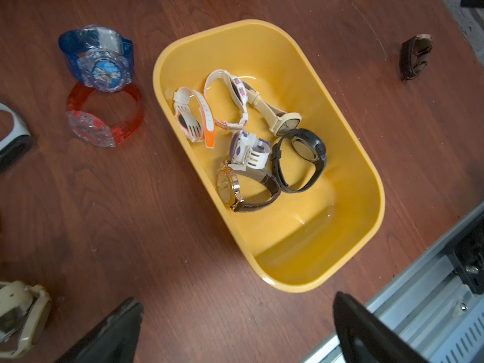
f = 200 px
<question>Suppose the lens faces north horizontally: is the blue watch located at column 102, row 68 more to the east or west of the image centre?</question>
<answer>west</answer>
<question>To pass between the black watch located at column 308, row 144 and the blue watch located at column 102, row 68 without going around either, which side of the black watch located at column 308, row 144 should the fingers skim past, right or left?</question>
<answer>left</answer>
<question>Were the wrist camera rolled upside down about its lens axis, would the black watch located at column 308, row 144 show up to the right or left of the red watch located at column 90, row 127?</question>
<answer>left</answer>
<question>Which way does the red watch located at column 90, row 127 travel if it's shoved inward, toward the photo's middle, right or left?</question>
<answer>right</answer>
